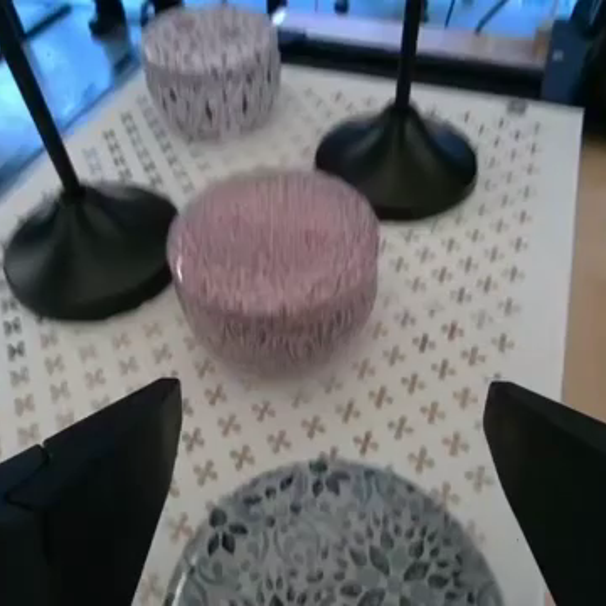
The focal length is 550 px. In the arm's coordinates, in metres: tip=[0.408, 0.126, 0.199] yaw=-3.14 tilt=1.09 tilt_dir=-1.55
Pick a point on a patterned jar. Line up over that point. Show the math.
Patterned jar: pixel (325, 539)
Spot straight below the gripper: (325, 508)
Gap right in the picture ≈ -0.002 m
Gap up in the picture ≈ -0.021 m
Picture right, in the arm's axes = (cos(yaw), sin(yaw)) = (cos(-3.14), sin(-3.14)) = (-1.000, -0.002)
Picture up, in the arm's axes = (-sin(yaw), cos(yaw)) = (0.002, -1.000)
Move = gap right · picture right + gap up · picture up = -0.002 · (-1.000, -0.002) + (-0.021) · (0.002, -1.000) = (0.002, 0.021) m
Target = tip + move = (0.408, 0.126) + (0.002, 0.021) = (0.410, 0.147) m
Length of the move = √(0.002² + 0.021²) = 0.021 m
Lined up before the move (within 0.02 m)? 0.021 ≥ 0.02, so no
